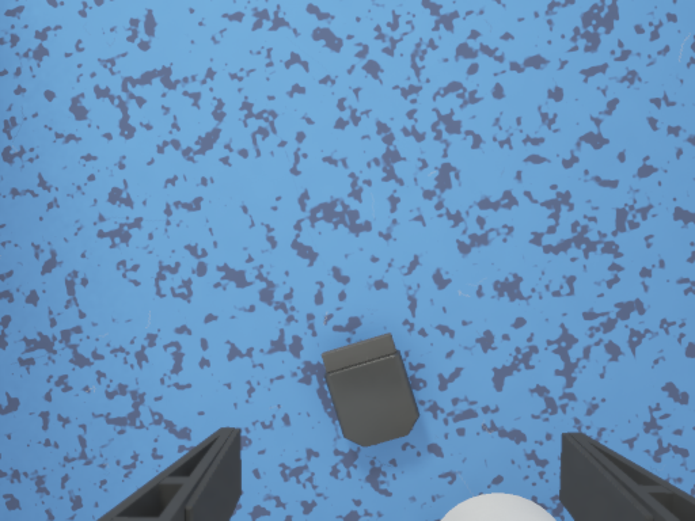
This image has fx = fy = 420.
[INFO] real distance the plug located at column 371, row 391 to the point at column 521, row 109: 12.5 cm
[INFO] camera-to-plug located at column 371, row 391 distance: 16.4 cm
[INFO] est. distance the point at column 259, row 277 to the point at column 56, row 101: 11.2 cm
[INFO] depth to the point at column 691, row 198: 16.4 cm
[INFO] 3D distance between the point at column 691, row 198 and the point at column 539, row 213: 5.8 cm
